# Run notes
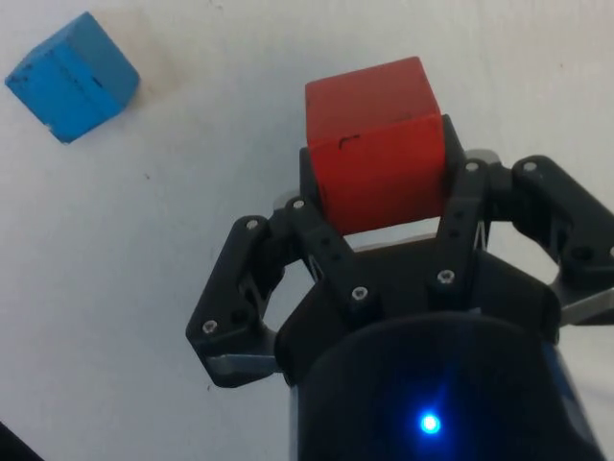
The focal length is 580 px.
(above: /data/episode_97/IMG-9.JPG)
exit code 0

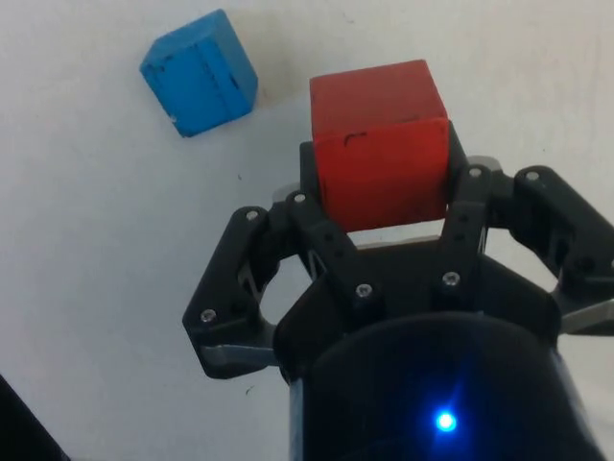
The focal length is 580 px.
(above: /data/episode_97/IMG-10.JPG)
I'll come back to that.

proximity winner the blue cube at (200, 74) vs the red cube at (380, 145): The red cube.
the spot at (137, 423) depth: 62.2 cm.
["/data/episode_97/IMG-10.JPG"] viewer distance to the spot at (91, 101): 39.7 cm.
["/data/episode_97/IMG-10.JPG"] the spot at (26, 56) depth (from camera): 37.9 cm.
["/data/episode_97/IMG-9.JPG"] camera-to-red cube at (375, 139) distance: 18.8 cm.
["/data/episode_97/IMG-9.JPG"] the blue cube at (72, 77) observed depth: 33.7 cm.
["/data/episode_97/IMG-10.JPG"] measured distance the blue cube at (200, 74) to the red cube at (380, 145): 18.3 cm.
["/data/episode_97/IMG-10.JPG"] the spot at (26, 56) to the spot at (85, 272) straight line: 18.4 cm.
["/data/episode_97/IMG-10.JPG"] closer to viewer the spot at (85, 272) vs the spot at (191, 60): The spot at (191, 60).
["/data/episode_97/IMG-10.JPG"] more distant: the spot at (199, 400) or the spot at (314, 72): The spot at (199, 400).
